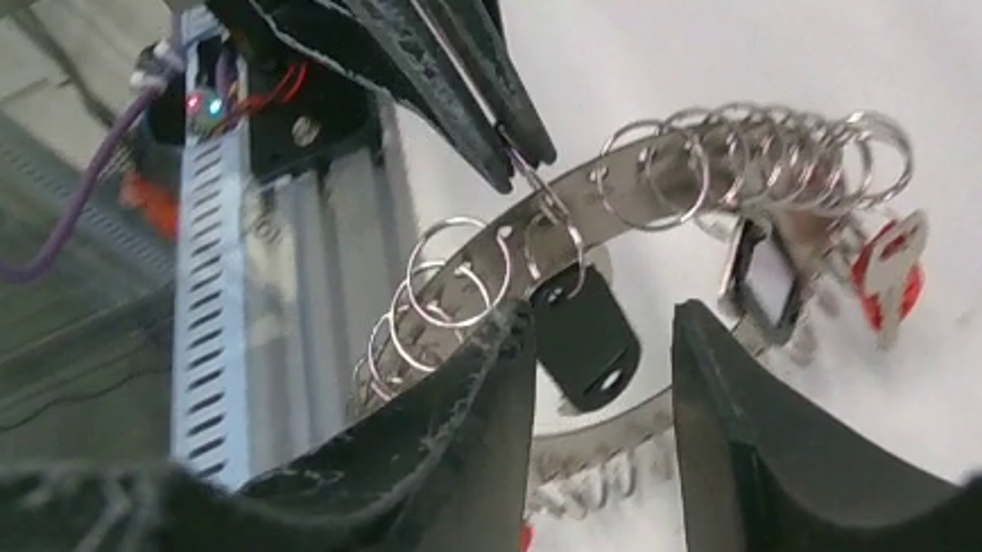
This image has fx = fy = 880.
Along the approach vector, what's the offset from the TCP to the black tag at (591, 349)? 0.7 in more.
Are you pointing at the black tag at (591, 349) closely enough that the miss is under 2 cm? nope
